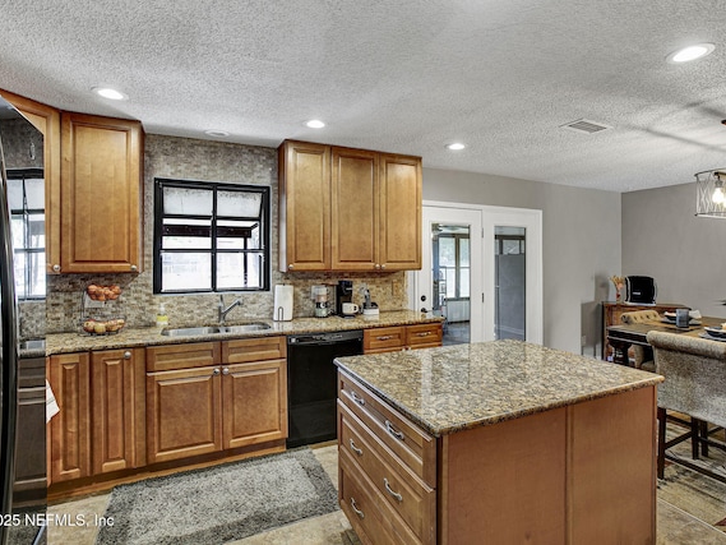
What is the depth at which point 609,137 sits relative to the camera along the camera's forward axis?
3234 millimetres

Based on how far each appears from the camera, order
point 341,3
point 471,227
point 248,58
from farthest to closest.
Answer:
1. point 471,227
2. point 248,58
3. point 341,3

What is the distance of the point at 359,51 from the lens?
1.99 meters

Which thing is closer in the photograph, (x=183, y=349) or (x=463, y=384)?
(x=463, y=384)

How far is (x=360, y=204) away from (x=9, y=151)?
2.90 metres

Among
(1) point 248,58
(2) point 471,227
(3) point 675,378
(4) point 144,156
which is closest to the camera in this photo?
(1) point 248,58

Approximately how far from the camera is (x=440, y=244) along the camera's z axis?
4457 mm

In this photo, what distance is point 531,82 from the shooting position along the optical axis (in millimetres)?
2293

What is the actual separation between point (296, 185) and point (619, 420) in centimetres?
276

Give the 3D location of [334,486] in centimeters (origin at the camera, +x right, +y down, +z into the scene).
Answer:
(-18, 139, 267)

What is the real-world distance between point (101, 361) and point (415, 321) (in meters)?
2.28

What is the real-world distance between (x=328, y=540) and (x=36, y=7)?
2.76m

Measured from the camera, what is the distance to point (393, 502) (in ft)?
5.11

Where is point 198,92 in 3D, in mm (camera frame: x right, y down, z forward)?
(-982, -1078, 2498)

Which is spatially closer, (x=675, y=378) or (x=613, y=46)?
(x=613, y=46)

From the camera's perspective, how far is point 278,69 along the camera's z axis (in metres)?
2.20

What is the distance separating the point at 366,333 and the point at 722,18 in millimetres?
2736

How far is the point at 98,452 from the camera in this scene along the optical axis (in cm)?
268

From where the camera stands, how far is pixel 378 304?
4.13 m

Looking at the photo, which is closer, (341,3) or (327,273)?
(341,3)

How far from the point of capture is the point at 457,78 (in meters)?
2.26

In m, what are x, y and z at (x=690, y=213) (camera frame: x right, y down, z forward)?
(4.15, -0.74, 4.98)

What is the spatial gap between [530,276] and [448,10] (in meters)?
3.95
